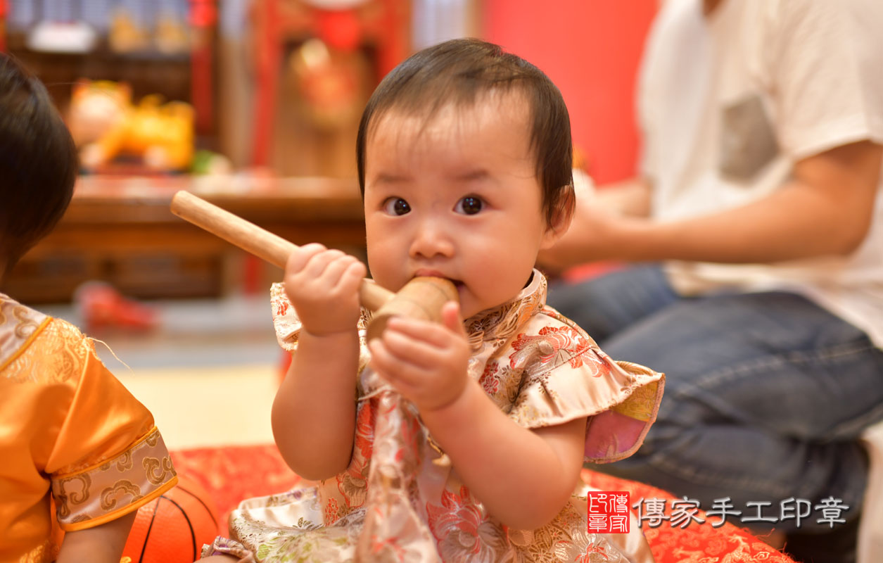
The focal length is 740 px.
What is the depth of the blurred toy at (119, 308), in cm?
289.5
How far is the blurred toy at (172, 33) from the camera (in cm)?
373.4
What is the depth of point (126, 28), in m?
3.652
